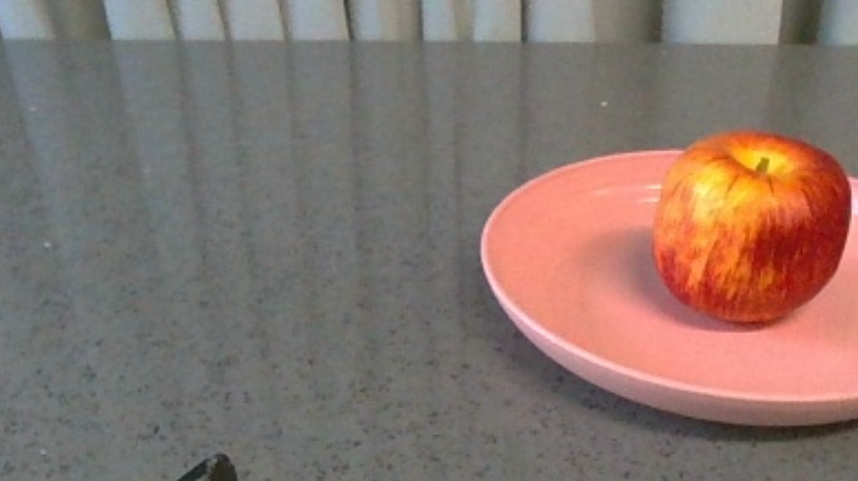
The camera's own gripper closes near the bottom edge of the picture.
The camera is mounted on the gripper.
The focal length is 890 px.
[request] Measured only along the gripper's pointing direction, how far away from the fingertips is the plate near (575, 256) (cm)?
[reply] 25.2 centimeters.
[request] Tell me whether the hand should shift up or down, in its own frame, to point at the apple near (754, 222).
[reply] Down.
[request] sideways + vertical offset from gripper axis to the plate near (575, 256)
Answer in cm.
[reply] Right: 1.6 centimeters / down: 10.8 centimeters.
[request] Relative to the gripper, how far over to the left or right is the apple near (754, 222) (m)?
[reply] Right: 0.072 meters.
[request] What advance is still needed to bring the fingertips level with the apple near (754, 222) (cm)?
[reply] 19.3 centimeters.
